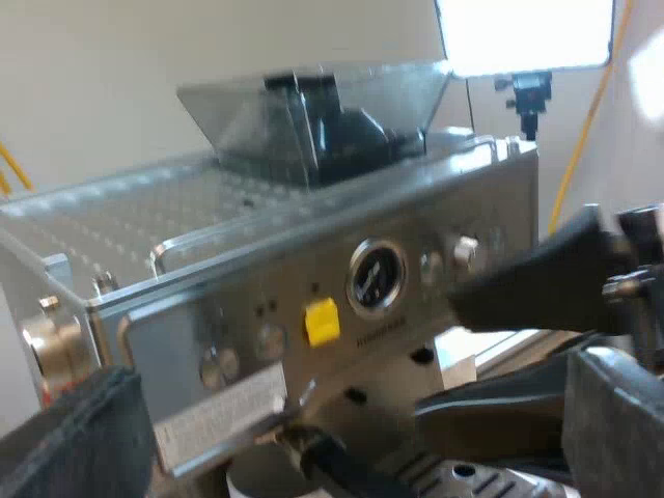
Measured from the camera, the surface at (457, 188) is 38 cm away.
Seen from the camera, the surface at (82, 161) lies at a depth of 86 cm.
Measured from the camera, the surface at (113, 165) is 87 cm away.
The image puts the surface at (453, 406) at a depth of 19 cm.
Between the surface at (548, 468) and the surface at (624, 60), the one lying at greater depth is the surface at (624, 60).
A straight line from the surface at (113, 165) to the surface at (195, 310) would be 66 cm long.
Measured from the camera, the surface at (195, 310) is 28 cm away.
